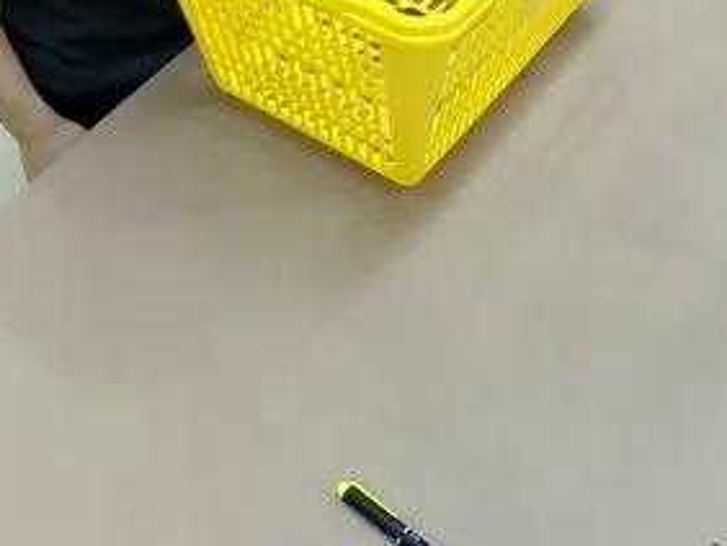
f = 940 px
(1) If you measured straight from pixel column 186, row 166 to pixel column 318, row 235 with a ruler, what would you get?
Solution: About 11.9 centimetres
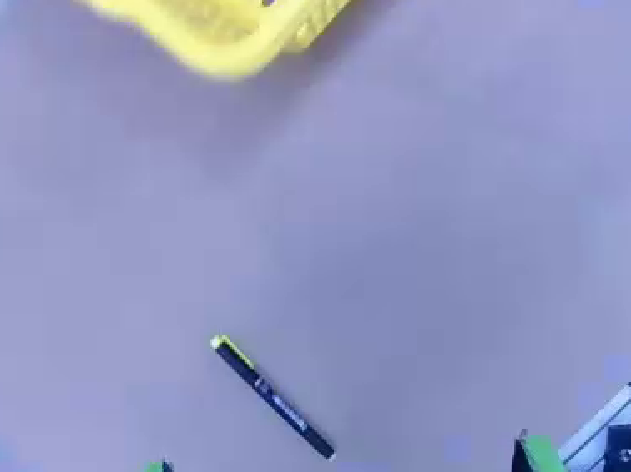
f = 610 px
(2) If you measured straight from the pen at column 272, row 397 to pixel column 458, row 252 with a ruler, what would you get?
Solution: About 17.9 centimetres
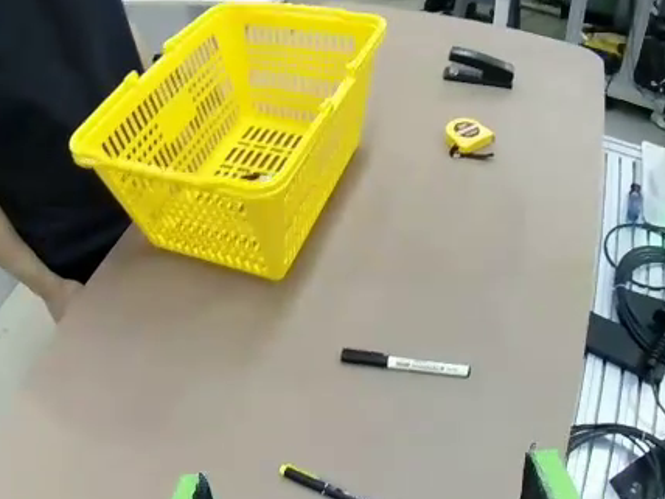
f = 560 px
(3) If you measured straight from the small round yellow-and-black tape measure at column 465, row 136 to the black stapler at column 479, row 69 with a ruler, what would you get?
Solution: About 17.9 centimetres
